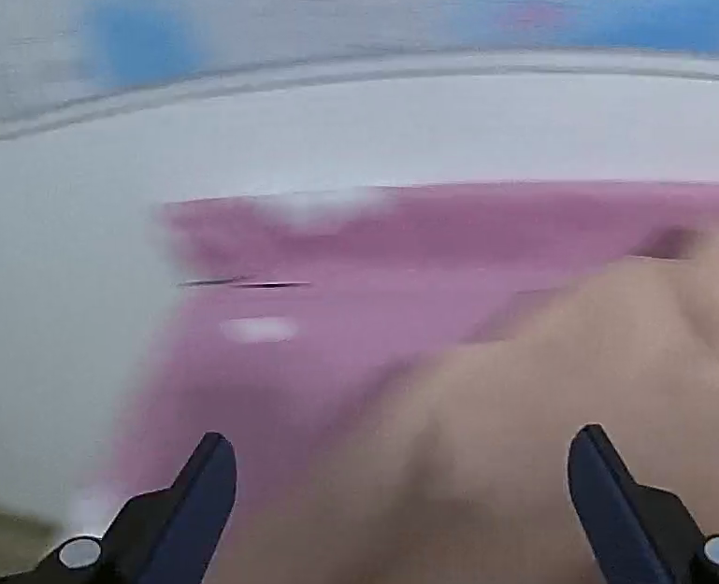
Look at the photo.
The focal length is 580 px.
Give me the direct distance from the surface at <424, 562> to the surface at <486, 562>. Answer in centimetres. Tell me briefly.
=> Straight-line distance, the surface at <424, 562> to the surface at <486, 562>: 3.5cm.
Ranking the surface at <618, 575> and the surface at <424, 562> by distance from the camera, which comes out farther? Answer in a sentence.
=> For the surface at <618, 575> versus the surface at <424, 562>, the deeper object is the surface at <424, 562>.
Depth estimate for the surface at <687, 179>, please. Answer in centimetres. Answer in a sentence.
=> Looking through the camera, the surface at <687, 179> is about 43.3cm away.
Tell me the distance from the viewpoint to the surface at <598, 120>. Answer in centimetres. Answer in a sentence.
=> The surface at <598, 120> has a depth from the camera of 41.5cm.
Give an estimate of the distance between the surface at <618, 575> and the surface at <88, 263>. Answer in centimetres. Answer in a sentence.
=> The distance separating the surface at <618, 575> and the surface at <88, 263> is roughly 63.8cm.
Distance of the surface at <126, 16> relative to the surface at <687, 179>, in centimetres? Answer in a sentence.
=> Measured in 3D, the distance from the surface at <687, 179> to the surface at <126, 16> is 49.5cm.
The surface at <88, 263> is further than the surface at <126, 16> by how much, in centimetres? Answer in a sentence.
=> How much farther the surface at <88, 263> is than the surface at <126, 16> from the camera: 19.4cm.
